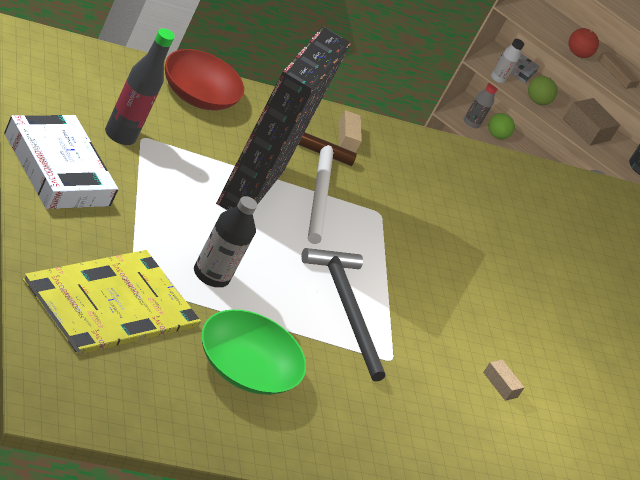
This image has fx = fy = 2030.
Query: Which of these is closer to the viewer: the book at x=111, y=301 or the bowl at x=203, y=79?
A. the bowl
B. the book
Result: B
Query: Are the camera and the box at x=503, y=380 separated by more than 5.7 m?
A. Yes
B. No
Result: B
Query: what is distance of point x=316, y=227 to the camera
A. 2.4 m
B. 5.3 m
C. 3.6 m
Result: C
Query: the camera and point x=335, y=53 more than 8 m apart?
A. No
B. Yes
Result: A
